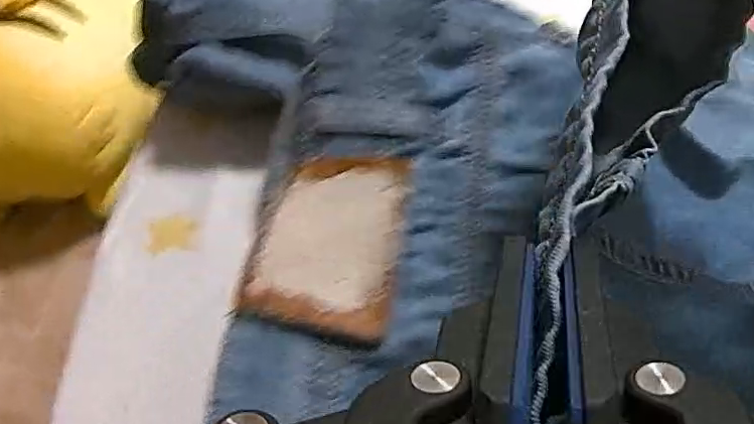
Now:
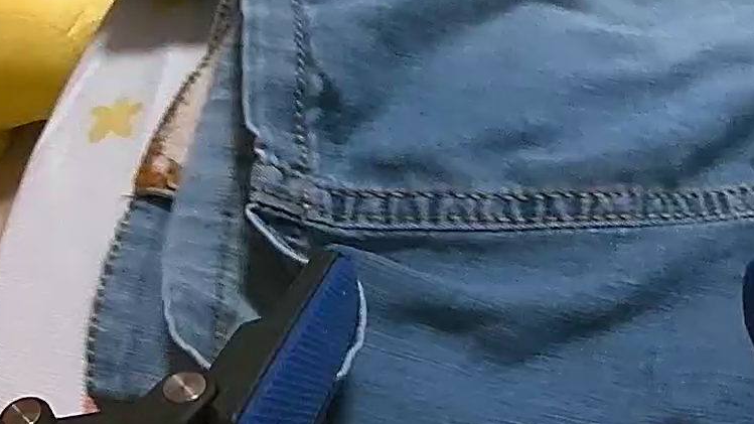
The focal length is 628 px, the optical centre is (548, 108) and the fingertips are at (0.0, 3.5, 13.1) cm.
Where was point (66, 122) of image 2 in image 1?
[124, 232]
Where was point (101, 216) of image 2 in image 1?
[173, 321]
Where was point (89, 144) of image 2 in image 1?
[150, 255]
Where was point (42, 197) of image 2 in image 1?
[110, 298]
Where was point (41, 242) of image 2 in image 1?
[112, 337]
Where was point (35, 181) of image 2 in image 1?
[103, 283]
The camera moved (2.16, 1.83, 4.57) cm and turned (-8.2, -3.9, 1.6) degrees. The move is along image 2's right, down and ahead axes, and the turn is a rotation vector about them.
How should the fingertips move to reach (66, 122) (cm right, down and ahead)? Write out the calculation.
In image 1: (124, 232)
Lens distortion: too large to triangulate
Depth ≈ 18.5 cm
Right of the camera ≈ -18.1 cm
Down from the camera ≈ 0.5 cm
From the fingertips = (right, down, depth) − fingertips = (-18.1, 0.5, 18.5) − (0.0, 3.5, 13.1) = (-18.1, -3.0, 5.4) cm
Is that point where the fingertips would close? no
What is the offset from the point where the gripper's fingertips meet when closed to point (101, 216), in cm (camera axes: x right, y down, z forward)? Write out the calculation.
In image 1: (173, 321)
Lens distortion: too large to triangulate
Depth ≈ 16.1 cm
Right of the camera ≈ -14.3 cm
Down from the camera ≈ 3.4 cm
From the fingertips = (right, down, depth) − fingertips = (-14.3, 3.4, 16.1) − (0.0, 3.5, 13.1) = (-14.3, -0.1, 3.0) cm
Is that point where the fingertips would close? no
